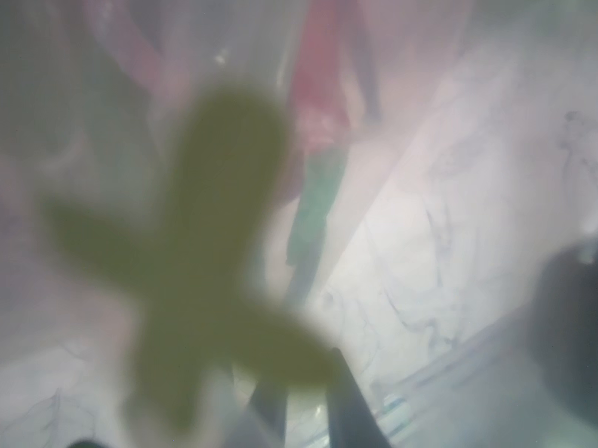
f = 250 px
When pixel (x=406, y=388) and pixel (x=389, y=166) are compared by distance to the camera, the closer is pixel (x=389, y=166).
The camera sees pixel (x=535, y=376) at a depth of 0.311 meters.
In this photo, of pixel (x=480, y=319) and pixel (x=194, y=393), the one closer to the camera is pixel (x=194, y=393).
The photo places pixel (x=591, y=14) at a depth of 0.238 meters.
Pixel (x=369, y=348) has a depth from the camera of 0.212 meters.
